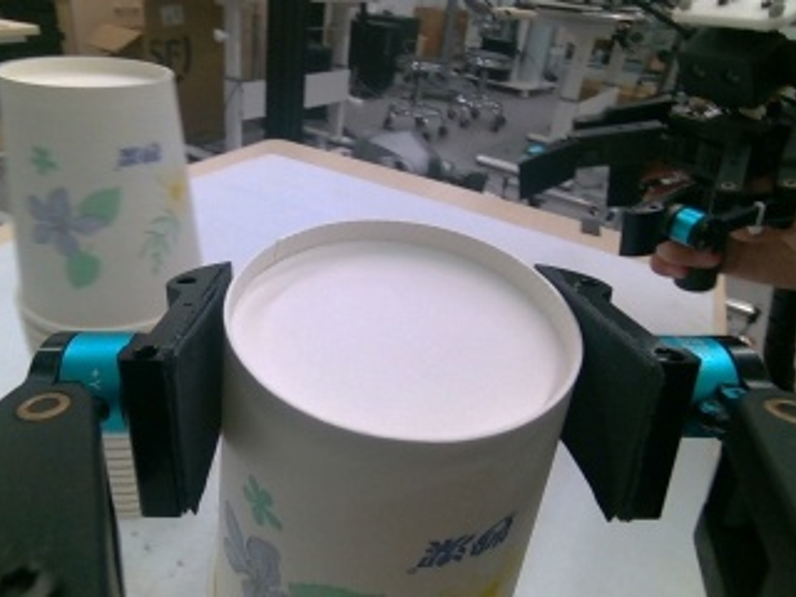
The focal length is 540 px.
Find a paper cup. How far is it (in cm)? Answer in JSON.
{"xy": [404, 354], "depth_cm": 8.3}
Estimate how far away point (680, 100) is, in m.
0.295
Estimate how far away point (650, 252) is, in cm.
24.4
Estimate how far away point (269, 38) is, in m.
1.363
